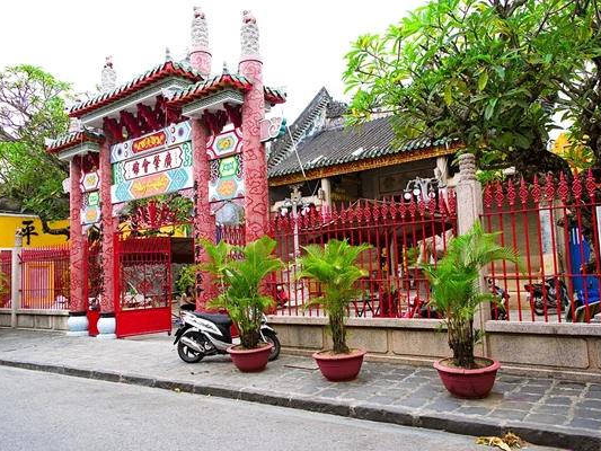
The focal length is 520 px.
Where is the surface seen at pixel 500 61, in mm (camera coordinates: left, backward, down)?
(-2112, -5530, -1737)

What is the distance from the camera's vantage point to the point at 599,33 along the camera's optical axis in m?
5.67

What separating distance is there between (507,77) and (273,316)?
4910mm

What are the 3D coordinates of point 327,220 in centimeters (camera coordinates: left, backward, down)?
(-40, -774, -8)

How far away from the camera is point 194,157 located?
9712 millimetres

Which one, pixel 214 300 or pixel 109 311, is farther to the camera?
pixel 109 311

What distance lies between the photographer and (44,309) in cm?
1374

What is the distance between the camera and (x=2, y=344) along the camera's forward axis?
1153 centimetres

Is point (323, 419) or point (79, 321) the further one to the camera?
point (79, 321)

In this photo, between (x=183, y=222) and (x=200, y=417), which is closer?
(x=200, y=417)

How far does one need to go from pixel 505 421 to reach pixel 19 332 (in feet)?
43.0

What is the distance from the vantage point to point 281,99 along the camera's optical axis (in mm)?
9913

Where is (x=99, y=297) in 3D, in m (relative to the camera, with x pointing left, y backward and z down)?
(4.79, -12.45, 1.71)

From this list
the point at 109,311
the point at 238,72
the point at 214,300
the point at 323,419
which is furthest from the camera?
the point at 109,311

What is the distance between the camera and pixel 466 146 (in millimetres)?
7015

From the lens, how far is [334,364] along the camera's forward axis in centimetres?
629

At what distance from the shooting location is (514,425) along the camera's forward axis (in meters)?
4.40

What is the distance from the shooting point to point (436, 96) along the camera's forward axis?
675cm

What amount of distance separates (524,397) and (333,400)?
1.93m

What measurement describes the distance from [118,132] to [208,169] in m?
3.32

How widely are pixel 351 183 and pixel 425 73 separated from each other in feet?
38.9

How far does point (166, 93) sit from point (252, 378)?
5634 mm

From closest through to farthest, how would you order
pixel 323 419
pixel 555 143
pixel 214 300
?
pixel 323 419 → pixel 214 300 → pixel 555 143
